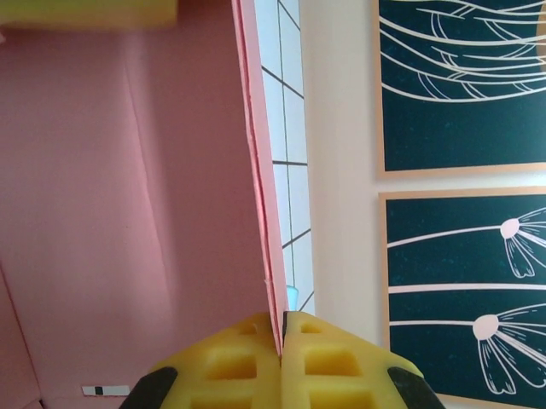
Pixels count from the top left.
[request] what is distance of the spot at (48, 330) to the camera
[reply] ~6.4 inches
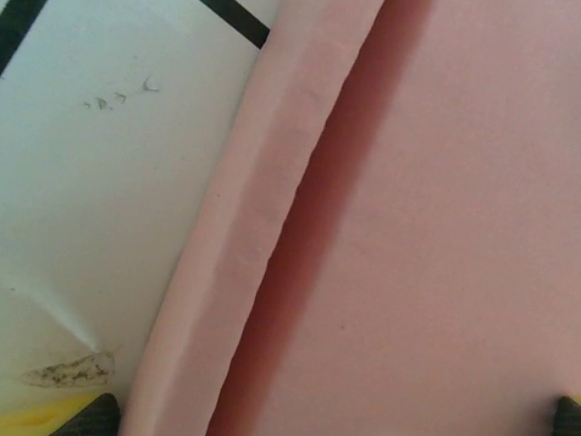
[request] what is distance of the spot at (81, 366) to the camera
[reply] ~3.6 inches
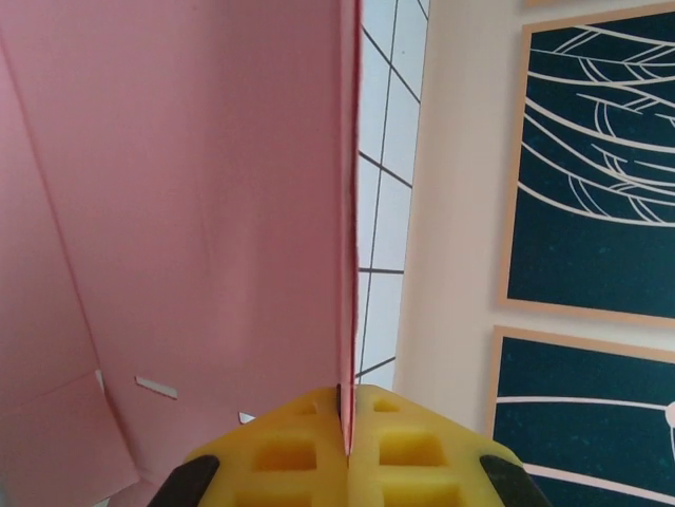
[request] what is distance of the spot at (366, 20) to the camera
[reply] ~13.7 inches
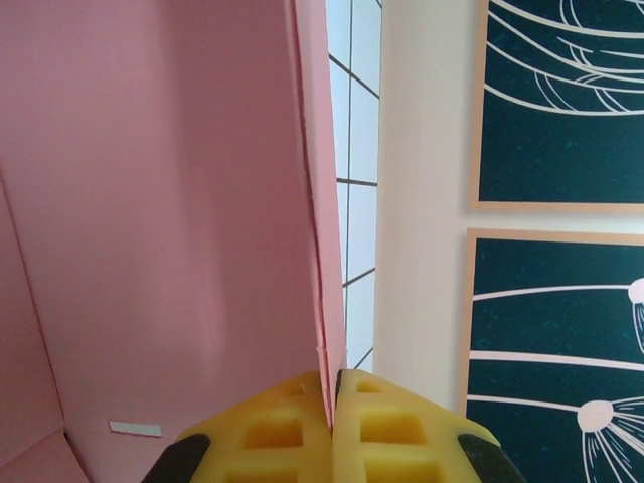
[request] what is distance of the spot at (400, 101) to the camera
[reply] ~19.0 inches
